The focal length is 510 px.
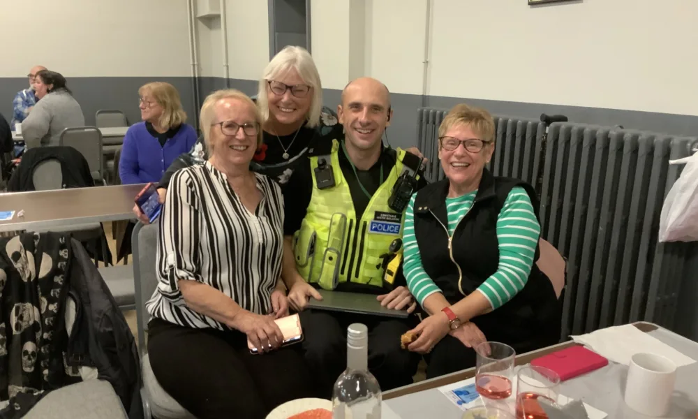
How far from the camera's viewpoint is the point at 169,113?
11.0ft

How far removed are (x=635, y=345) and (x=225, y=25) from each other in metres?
6.73

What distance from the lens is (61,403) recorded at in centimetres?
146

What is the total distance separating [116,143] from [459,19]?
405 centimetres

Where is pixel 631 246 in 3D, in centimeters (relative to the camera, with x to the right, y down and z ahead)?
(119, 15, 217)

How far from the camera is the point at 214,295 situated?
1.60 metres

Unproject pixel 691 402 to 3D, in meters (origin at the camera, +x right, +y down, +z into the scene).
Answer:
(0.69, 0.39, 1.03)

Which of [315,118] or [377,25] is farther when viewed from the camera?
[377,25]

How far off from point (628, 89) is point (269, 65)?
1.59 m

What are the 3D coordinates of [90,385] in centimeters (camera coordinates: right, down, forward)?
(-77, 53, 154)

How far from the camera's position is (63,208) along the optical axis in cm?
252

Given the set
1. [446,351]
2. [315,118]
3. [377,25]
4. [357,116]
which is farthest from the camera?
[377,25]

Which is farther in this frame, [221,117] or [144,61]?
[144,61]

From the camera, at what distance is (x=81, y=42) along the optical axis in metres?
7.00

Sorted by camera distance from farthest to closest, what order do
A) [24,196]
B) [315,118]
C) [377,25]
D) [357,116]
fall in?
[377,25], [24,196], [315,118], [357,116]

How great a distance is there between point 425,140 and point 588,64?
1154 millimetres

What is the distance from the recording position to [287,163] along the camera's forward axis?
1987 millimetres

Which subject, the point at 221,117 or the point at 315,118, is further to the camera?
the point at 315,118

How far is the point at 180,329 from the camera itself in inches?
64.0

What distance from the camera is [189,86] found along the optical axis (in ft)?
25.6

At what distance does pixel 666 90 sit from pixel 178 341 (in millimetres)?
2113

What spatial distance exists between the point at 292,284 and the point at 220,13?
6.00 m

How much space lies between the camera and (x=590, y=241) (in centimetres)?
234
